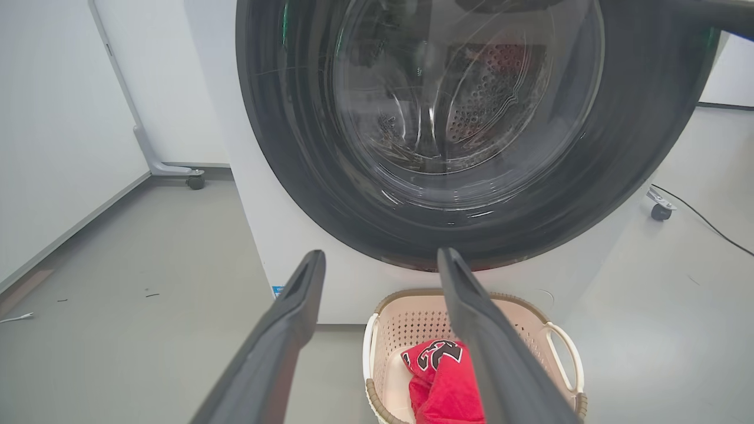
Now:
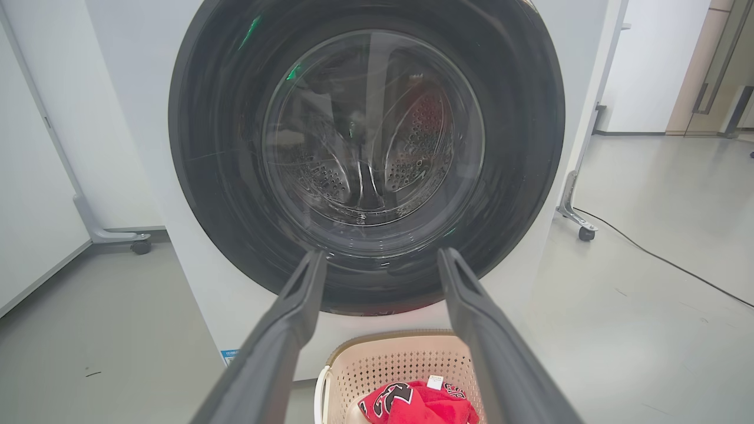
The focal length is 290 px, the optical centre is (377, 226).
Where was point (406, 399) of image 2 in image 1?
[456, 358]
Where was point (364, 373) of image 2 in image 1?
[408, 326]
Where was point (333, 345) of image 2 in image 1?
[382, 294]
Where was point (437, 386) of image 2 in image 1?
hidden
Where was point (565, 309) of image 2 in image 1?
[625, 290]
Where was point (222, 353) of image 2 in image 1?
[273, 288]
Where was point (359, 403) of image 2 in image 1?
[402, 353]
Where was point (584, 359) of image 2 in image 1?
[641, 345]
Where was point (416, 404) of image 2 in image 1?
[464, 367]
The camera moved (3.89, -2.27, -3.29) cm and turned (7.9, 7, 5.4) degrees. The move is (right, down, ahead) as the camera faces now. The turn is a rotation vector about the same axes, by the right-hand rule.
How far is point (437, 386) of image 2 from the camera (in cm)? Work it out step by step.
In image 1: hidden, so can't triangulate
Estimated depth: about 49.6 cm
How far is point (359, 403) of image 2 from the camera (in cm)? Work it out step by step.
In image 1: (402, 353)
Lens distortion: small
With the camera's turn undone = (402, 353) rotated by (-7.9, -7, -5.4) degrees = (382, 402)
Parallax in x = 382 - 359 = 23 px
Pixels from centre = 382 - 377 = 5 px
Depth = (focal length * move right - pixels from centre * move ahead) / parallax = (290 * 3.89 - 5 * (-3.29)) / 23 = (1128.1 - (-16.45)) / 23 = 1144.55 / 23 = 49.8 cm
